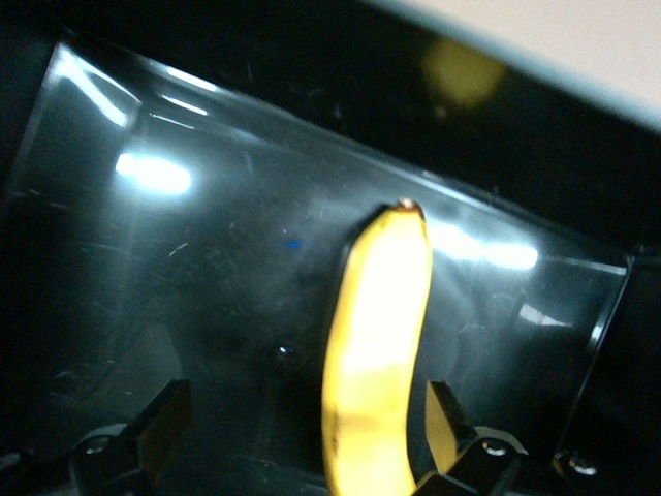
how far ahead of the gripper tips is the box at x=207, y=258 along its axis Approx. 32 mm.
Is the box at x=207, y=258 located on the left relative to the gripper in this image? yes
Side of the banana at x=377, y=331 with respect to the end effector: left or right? Right, that's it.
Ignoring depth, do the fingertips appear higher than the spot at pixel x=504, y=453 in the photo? Yes.
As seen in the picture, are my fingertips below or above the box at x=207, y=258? In the picture, the fingertips are below the box at x=207, y=258.
